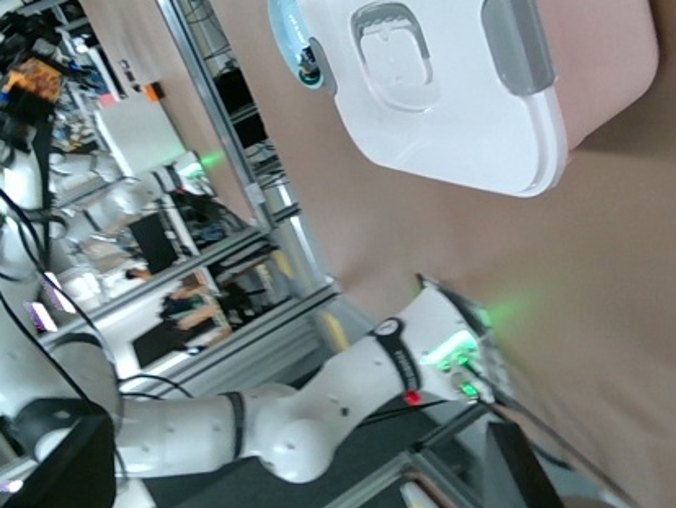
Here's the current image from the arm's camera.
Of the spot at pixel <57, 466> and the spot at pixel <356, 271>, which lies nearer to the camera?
The spot at pixel <57, 466>

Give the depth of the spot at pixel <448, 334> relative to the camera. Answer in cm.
Around 104.3 centimetres

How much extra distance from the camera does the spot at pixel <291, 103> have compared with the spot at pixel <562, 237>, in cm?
Around 61.4 centimetres

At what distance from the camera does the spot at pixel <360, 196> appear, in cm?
Around 123.8 centimetres

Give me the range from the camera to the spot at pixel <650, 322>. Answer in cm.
Around 65.0 centimetres

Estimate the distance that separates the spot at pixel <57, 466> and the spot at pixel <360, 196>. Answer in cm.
Around 112.4 centimetres

